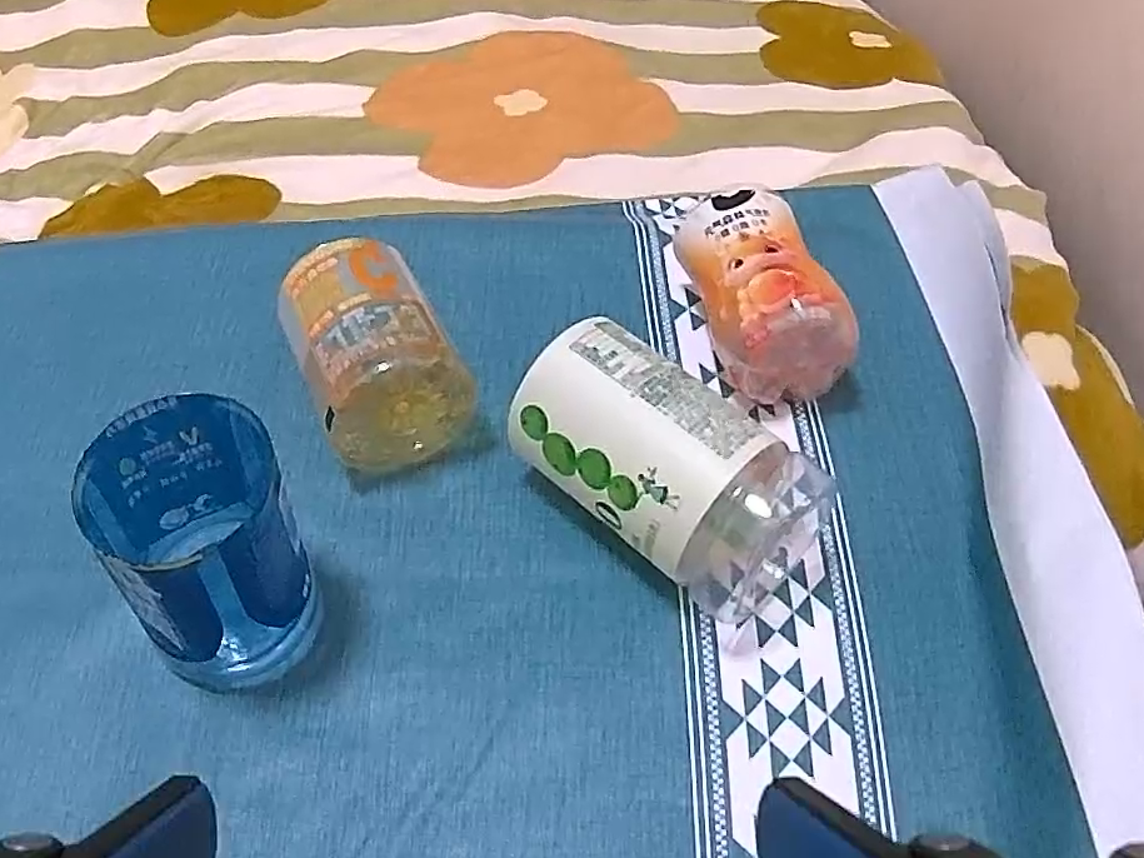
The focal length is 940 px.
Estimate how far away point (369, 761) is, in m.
0.311
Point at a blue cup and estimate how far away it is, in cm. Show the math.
Location: (180, 502)
Opposite edges: (107, 572), (291, 515)
Span in the image = √((291 - 107)² + (572 - 515)²) = 193 px
Physical span ≈ 5.9 cm
Depth = focal length · physical span / span in the image = 940 · 5.9 / 193 = 28.7 cm
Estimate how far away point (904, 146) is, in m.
0.723
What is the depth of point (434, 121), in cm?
81.2
